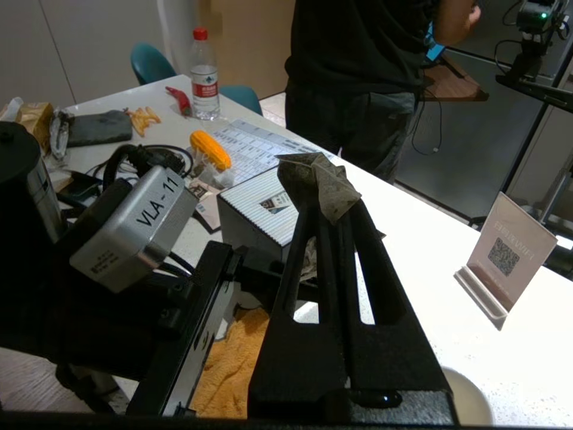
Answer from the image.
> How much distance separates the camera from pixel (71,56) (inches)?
approximately 70.6 in
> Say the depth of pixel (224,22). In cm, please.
approximately 226.5 cm
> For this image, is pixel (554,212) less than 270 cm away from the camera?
yes
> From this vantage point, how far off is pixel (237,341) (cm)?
approximately 49.9 cm
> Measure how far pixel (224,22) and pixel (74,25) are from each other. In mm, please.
approximately 836 mm
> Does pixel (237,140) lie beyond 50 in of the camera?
no
